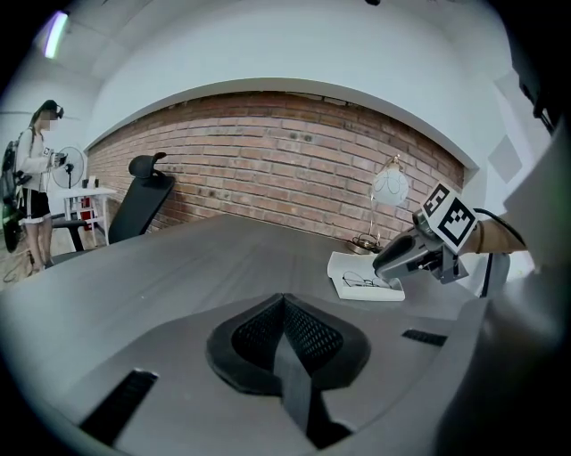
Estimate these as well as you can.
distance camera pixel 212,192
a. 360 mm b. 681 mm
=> b
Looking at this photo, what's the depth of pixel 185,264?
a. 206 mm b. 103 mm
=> a
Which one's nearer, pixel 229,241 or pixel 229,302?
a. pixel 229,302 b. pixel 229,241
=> a
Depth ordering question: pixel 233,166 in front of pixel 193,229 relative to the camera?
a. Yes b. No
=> b
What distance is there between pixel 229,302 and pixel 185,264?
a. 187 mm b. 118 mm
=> b
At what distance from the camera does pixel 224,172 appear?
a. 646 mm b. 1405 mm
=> a
